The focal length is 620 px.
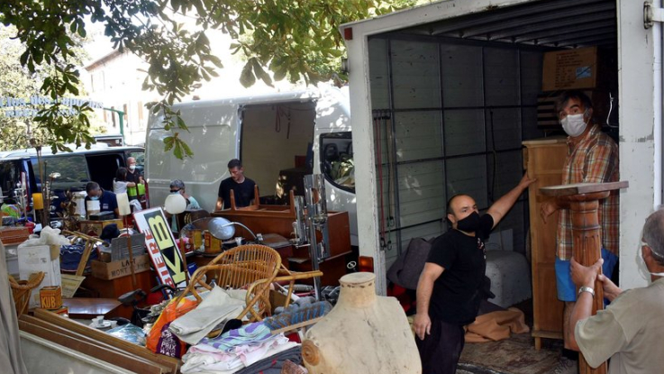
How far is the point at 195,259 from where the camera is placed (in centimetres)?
690

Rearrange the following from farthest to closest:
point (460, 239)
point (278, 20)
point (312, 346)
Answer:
point (278, 20)
point (460, 239)
point (312, 346)

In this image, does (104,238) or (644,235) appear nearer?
(644,235)

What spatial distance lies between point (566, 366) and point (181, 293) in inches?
117

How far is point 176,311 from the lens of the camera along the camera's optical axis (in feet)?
14.5

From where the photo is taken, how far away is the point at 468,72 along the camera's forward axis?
21.1 ft

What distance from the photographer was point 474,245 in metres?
3.97

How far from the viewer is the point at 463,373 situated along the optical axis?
433 cm

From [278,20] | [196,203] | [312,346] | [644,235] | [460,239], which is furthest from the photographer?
[196,203]

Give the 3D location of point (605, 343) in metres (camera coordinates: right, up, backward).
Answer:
(1.08, -0.62, -2.44)

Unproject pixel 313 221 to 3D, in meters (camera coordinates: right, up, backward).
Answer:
(-0.16, -0.30, -5.49)

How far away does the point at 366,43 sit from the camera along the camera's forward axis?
14.8ft

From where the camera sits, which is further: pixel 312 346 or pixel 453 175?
pixel 453 175

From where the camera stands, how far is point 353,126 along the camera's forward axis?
15.1 ft

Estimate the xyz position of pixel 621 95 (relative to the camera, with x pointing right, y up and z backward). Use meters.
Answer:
(1.51, 0.48, -3.24)

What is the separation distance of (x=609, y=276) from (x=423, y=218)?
2.10 metres

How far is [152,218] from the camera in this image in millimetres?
6389

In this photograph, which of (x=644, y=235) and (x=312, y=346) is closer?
(x=312, y=346)

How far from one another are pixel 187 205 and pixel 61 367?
18.3 ft

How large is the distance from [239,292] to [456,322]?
1.69m

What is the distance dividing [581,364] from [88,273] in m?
5.06

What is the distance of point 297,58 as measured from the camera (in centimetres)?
617

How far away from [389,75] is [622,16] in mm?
2492
